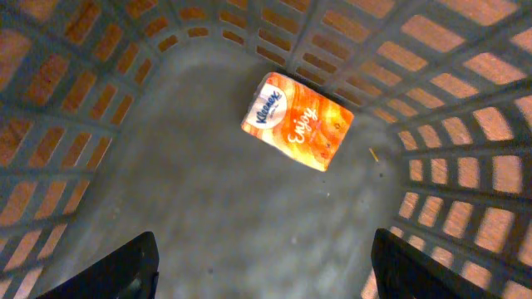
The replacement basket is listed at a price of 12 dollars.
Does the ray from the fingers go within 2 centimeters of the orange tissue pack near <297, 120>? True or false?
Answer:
false
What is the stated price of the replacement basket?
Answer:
12 dollars
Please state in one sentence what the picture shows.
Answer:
The picture shows a small orange and white packet with printed lettering lying in a dark basket with slotted sides, with two dark gripper fingers visible at the bottom edge.
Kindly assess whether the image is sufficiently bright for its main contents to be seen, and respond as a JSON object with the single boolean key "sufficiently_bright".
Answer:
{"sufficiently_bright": true}
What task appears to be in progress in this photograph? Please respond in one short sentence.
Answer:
A gripper appears to be picking up a packet from a basket, or to have just placed it there.
